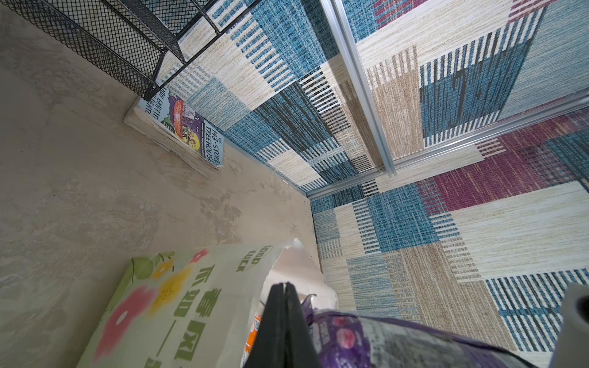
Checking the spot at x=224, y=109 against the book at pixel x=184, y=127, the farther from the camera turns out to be the spot at x=224, y=109.
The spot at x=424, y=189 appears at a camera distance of 77.9 centimetres.
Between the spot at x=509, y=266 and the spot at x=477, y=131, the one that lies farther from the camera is the spot at x=477, y=131.
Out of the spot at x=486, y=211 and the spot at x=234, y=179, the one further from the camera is the spot at x=486, y=211.
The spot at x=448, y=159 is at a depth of 76.7 centimetres.
